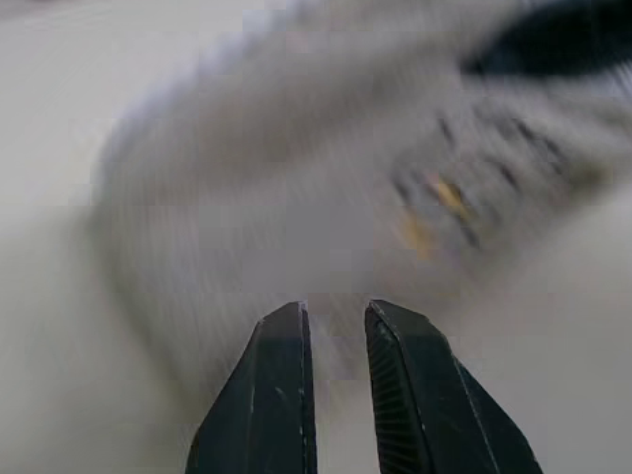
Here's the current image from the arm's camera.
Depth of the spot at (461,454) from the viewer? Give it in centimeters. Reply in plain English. Estimated at 6.1 cm.
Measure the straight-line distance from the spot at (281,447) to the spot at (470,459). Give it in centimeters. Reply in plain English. It's about 2.2 cm.
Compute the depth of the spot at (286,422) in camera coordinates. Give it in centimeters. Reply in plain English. Somewhere near 6.4 cm.
